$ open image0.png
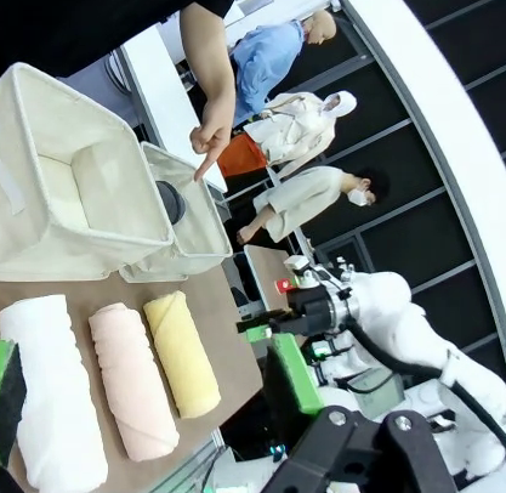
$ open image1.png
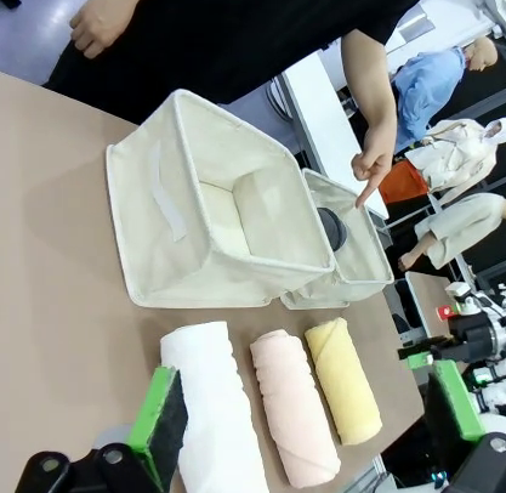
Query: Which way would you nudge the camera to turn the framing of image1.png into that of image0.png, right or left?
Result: right
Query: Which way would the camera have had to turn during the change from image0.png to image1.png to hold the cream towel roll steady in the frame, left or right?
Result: right
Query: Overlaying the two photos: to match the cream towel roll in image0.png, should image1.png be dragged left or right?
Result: left
